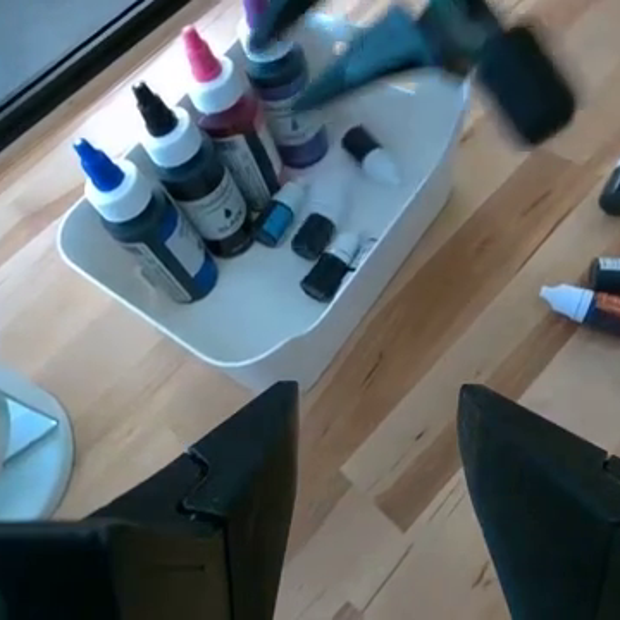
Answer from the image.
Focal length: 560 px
fingers to the dark food coloring bottle located at x=601, y=310 how far Answer: Around 219 mm to the dark food coloring bottle located at x=601, y=310.
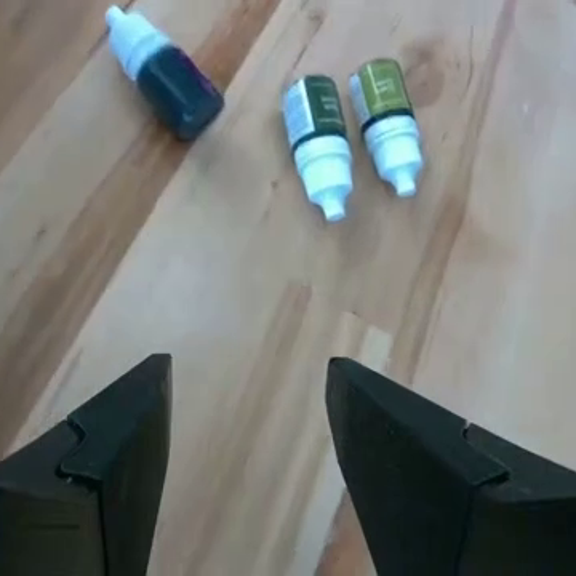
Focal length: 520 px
fingers to the bottle located at x=181, y=95 how far Answer: Around 99 mm to the bottle located at x=181, y=95.
